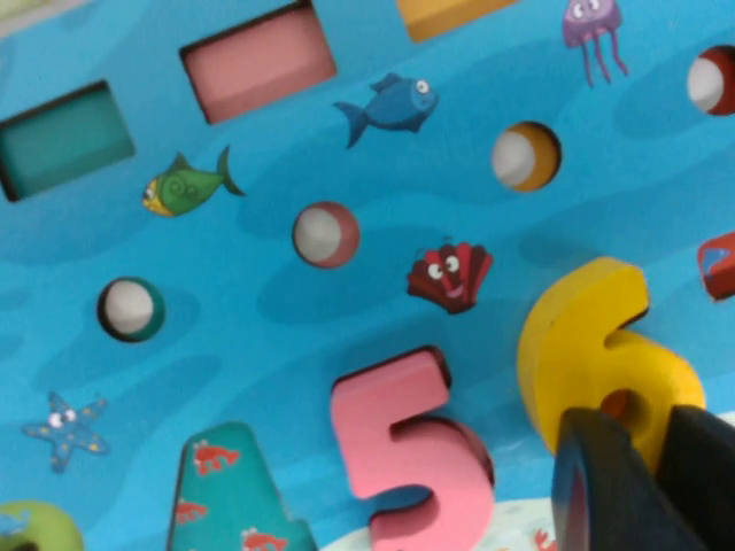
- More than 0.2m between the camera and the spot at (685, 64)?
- no
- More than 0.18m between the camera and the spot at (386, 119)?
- no
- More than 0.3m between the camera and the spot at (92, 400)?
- no
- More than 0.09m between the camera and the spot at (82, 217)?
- yes
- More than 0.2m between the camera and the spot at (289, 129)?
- no
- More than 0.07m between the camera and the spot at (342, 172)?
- yes
